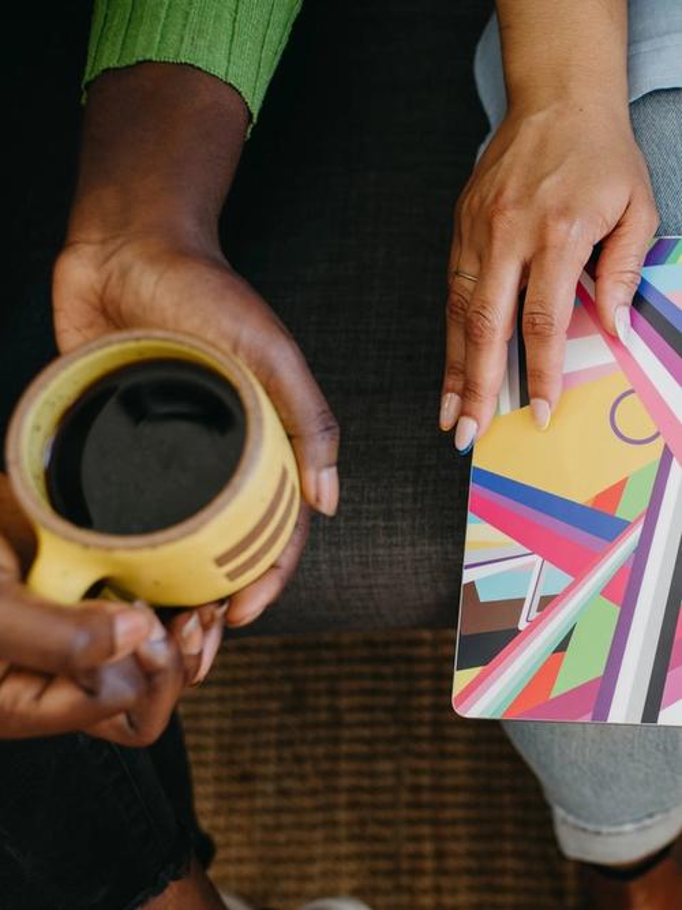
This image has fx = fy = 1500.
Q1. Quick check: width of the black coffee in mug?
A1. 7 centimetres.

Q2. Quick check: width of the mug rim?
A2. 8 centimetres.

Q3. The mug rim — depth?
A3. 48 centimetres.

